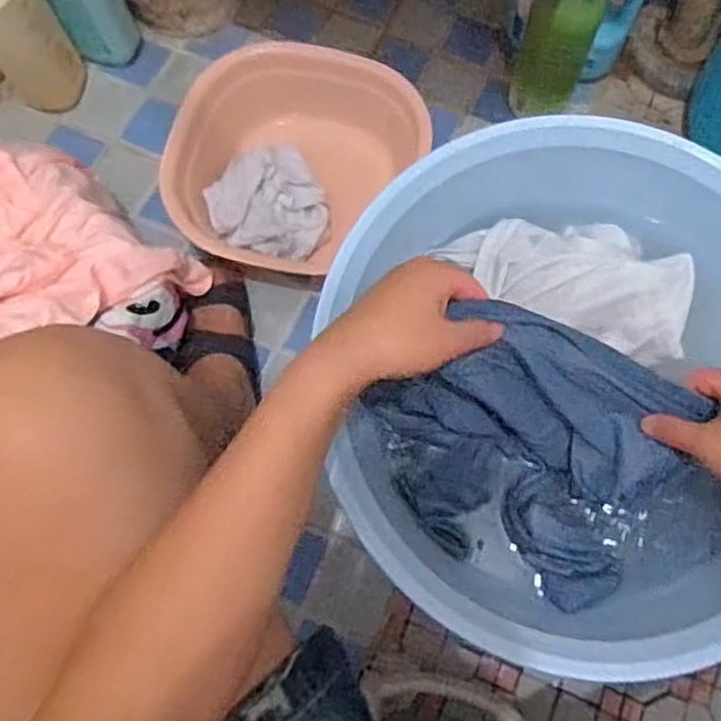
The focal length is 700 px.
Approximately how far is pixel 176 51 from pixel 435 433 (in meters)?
0.687

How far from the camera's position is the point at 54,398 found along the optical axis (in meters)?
0.353

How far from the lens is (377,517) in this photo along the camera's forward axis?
0.484 meters

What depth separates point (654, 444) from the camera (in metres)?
0.472

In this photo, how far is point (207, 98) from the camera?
0.793 m

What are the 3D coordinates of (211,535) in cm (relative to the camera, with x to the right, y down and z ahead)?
(-6.3, 7.8, 35.5)

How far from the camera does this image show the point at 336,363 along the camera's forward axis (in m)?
0.376

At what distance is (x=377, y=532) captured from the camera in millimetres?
474

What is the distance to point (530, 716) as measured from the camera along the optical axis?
0.725 m

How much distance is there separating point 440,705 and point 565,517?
305 millimetres

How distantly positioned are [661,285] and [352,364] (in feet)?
0.974

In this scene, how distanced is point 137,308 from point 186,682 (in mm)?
426

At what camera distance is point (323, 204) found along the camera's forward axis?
82.7 cm

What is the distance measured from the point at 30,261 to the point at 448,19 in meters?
0.624

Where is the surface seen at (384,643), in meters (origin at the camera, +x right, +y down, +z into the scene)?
(0.035, 0.278, 0.755)

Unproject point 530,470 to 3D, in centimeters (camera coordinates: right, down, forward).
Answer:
(13.5, 8.1, 53.3)

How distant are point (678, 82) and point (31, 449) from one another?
0.902 metres

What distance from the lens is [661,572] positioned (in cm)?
50.8
